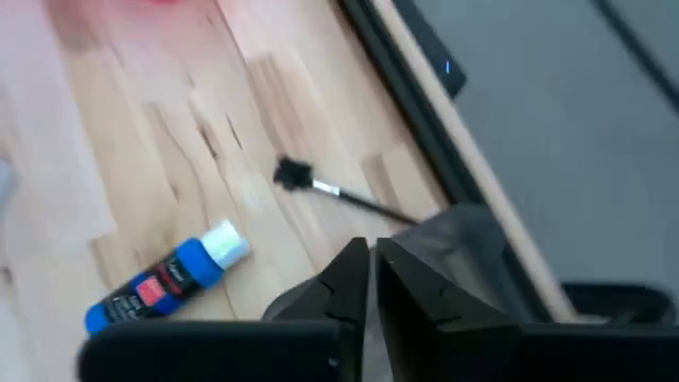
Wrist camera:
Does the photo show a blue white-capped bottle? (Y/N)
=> Y
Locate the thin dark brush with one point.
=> (x=342, y=193)
